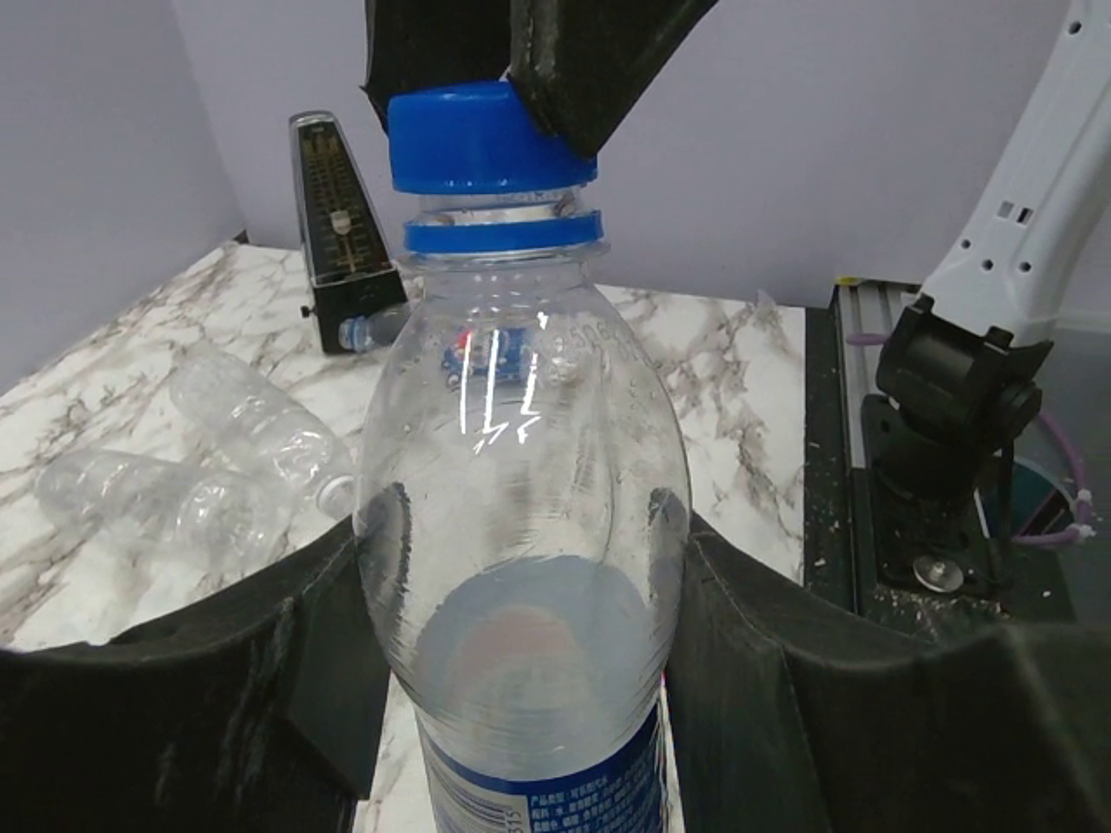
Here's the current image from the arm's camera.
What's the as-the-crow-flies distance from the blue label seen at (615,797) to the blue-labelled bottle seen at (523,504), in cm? Estimated: 5.6 cm.
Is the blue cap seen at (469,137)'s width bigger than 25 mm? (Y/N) N
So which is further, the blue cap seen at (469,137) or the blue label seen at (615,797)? The blue label is further away.
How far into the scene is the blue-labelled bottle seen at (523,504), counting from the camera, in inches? The depth is 3.8 in.
